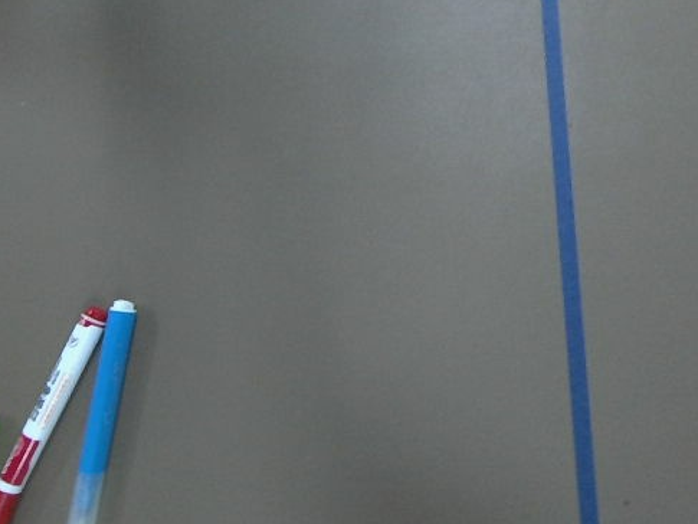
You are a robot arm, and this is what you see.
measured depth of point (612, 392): 37.6 cm
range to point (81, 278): 41.0 cm
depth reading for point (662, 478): 36.9 cm
